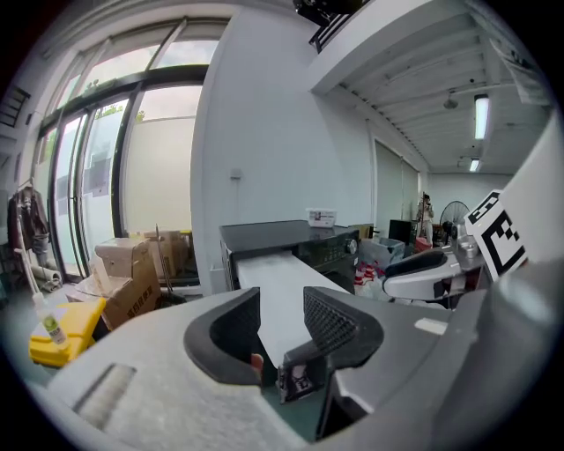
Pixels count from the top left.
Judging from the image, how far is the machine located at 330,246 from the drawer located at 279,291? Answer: 308 mm
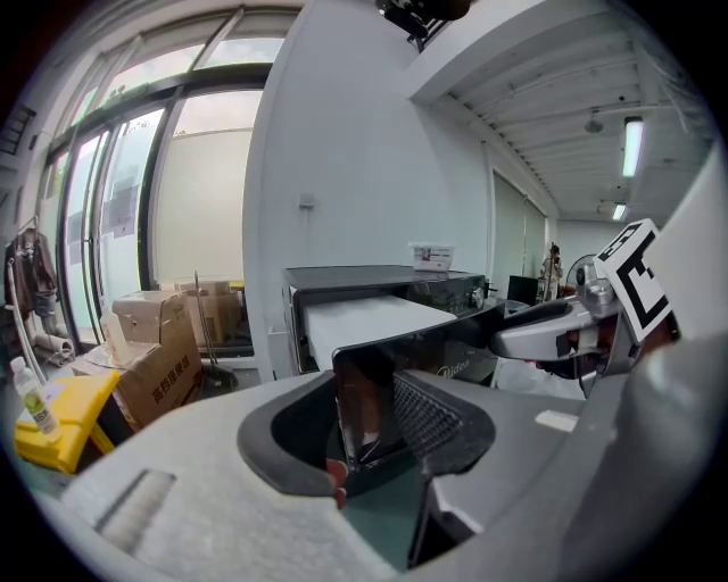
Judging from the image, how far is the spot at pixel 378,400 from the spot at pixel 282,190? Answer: 1117 mm
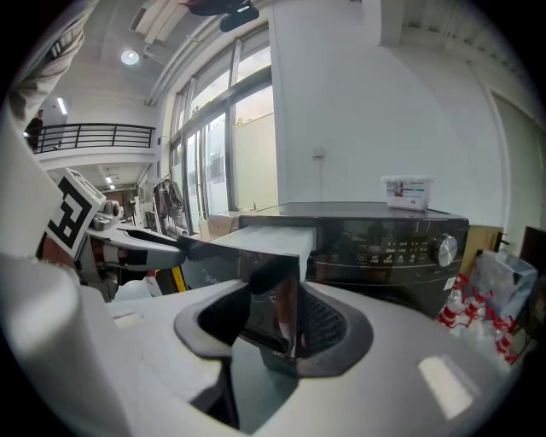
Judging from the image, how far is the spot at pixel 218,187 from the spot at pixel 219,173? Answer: 225 mm
